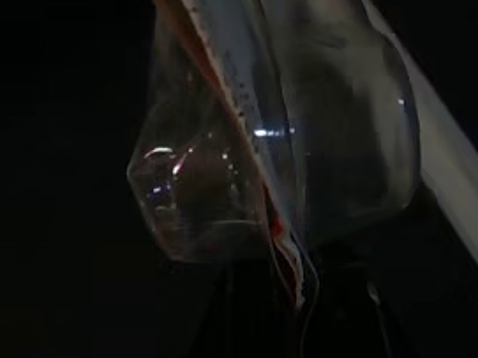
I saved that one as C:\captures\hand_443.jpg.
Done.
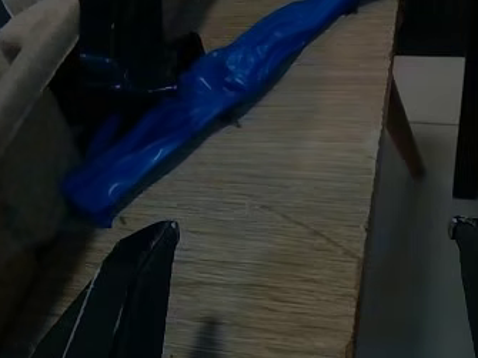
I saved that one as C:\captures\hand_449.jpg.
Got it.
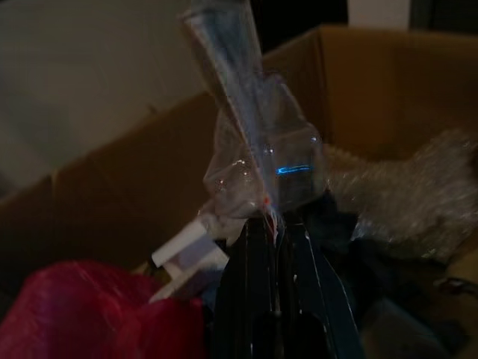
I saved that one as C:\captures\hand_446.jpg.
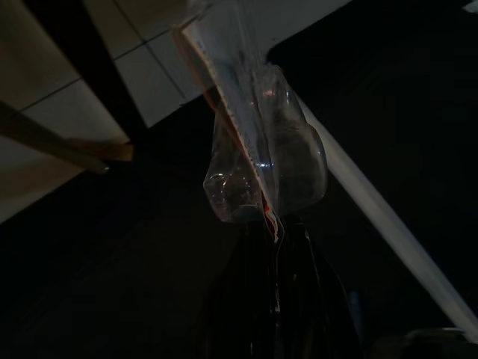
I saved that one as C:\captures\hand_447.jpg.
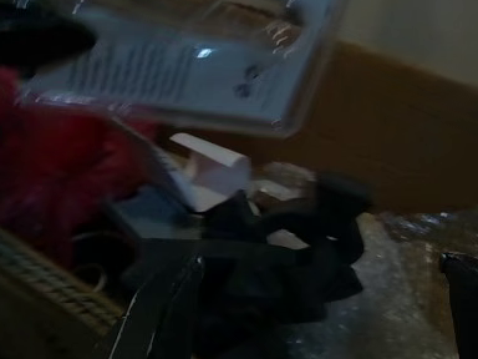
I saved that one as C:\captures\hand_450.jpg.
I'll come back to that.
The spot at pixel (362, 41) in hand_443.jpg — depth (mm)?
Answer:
114 mm.
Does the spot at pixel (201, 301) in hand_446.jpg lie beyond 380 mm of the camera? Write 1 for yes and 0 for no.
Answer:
0
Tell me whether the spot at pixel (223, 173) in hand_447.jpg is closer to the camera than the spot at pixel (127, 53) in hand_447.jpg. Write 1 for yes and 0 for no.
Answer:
1
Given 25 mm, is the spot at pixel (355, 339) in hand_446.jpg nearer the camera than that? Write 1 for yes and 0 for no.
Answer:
0
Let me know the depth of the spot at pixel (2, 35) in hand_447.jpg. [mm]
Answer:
775 mm.
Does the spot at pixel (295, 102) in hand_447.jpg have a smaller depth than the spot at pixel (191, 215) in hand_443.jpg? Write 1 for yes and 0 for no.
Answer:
0
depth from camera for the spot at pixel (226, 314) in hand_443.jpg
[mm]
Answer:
85 mm.
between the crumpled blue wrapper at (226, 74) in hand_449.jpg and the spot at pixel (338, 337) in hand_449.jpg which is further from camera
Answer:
The crumpled blue wrapper at (226, 74) in hand_449.jpg.
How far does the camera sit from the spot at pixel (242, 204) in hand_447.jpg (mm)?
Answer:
106 mm.
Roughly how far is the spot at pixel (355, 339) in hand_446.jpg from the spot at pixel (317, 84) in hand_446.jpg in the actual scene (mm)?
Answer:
385 mm.
